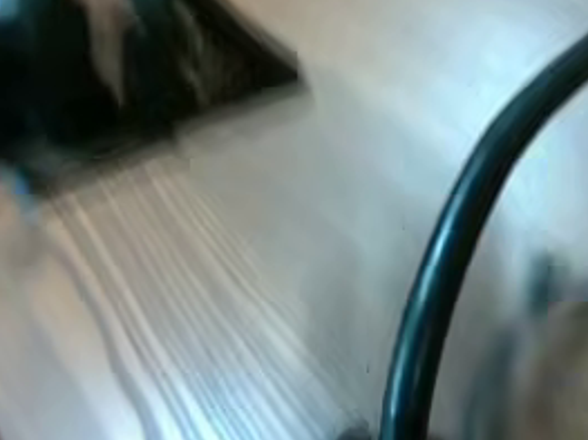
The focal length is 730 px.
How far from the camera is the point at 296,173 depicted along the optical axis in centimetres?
46.4

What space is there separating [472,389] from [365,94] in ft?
0.646

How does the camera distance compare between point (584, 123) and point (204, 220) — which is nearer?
point (584, 123)

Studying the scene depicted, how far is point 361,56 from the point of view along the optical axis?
464 mm

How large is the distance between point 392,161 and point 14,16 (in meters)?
0.238

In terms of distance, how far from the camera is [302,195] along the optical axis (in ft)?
1.495

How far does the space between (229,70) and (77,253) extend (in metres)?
0.352

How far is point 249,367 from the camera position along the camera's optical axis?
0.437 metres

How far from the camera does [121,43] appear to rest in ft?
0.747

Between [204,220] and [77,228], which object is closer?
[204,220]

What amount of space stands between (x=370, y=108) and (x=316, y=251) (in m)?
0.094

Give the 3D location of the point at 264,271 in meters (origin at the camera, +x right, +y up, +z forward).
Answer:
(-0.016, -0.031, 0.453)

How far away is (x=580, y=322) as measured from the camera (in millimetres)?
328

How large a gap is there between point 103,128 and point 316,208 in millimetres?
229

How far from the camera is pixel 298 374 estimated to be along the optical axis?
415 mm

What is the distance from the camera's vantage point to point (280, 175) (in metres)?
0.472

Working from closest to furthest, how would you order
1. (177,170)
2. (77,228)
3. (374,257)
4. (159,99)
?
1. (159,99)
2. (374,257)
3. (177,170)
4. (77,228)

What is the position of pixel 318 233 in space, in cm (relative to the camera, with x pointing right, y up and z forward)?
(1.6, -0.8, 43.8)

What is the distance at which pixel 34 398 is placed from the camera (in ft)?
1.775

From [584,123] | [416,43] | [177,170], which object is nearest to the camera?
[584,123]

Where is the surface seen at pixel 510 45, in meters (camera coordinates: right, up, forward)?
(0.125, 0.100, 0.401)

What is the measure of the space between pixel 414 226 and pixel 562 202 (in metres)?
0.084

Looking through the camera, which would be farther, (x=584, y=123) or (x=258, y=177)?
(x=258, y=177)
